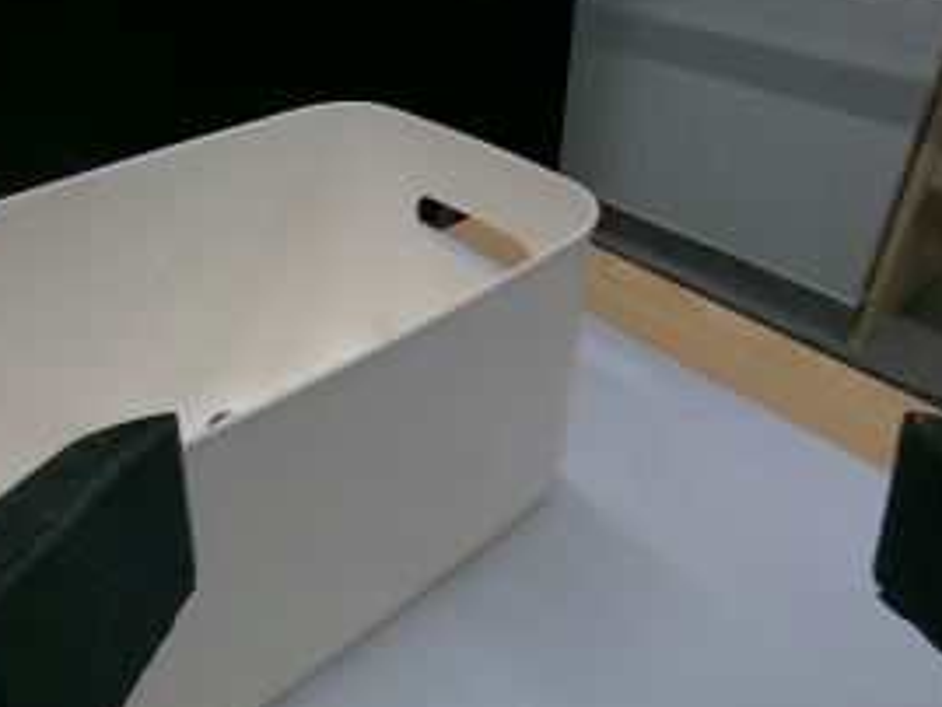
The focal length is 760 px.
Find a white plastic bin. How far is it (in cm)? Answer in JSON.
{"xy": [215, 281], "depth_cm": 37.7}
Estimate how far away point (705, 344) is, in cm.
48.9
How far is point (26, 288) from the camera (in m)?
0.32
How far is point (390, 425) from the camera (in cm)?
24.3
